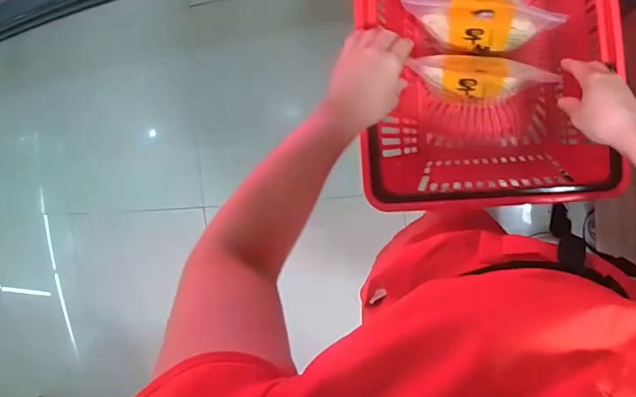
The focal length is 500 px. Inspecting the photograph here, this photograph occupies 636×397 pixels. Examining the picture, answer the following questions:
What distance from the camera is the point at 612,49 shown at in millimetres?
486

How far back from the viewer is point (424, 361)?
0.214m

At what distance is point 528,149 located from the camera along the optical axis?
0.734m

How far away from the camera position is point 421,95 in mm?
783

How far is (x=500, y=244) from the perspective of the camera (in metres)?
0.401

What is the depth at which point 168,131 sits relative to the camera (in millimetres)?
1370

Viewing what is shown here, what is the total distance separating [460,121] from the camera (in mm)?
764

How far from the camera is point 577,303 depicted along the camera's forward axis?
233 mm

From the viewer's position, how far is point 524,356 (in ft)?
0.679

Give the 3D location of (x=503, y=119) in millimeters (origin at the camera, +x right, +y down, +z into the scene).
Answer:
(293, -125, 744)
